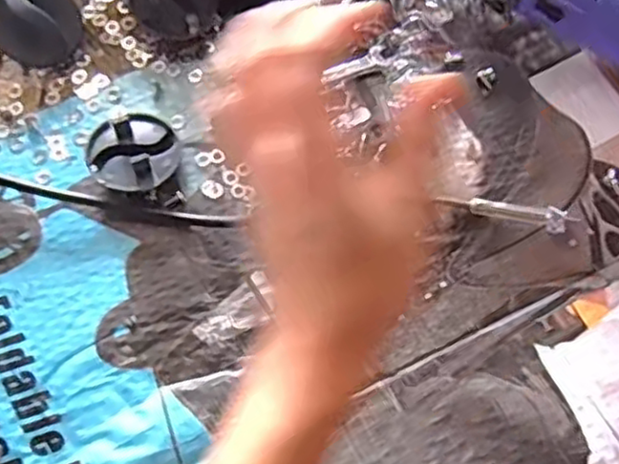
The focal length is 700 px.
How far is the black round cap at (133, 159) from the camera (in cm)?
43.7
